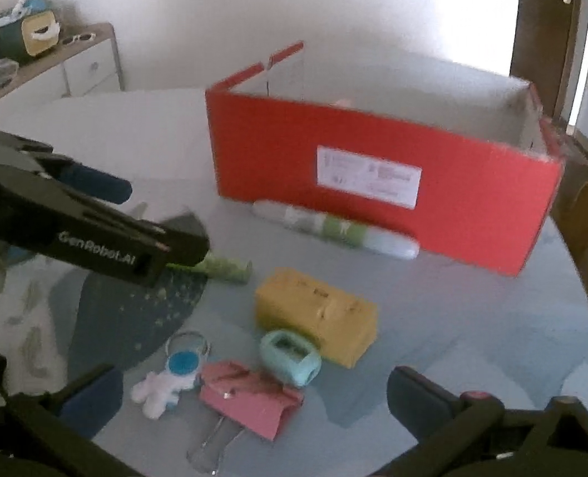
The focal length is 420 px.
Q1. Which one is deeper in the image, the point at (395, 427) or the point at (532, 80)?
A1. point at (532, 80)

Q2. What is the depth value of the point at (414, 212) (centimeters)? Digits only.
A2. 29.7

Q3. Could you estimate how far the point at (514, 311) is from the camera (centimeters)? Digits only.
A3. 26.4

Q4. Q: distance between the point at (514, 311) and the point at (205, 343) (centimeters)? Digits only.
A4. 21.5

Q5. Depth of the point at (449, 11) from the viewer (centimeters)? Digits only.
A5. 100.3

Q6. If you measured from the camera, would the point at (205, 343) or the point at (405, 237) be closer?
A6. point at (205, 343)

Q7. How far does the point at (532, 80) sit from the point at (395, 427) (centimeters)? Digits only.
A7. 292.8

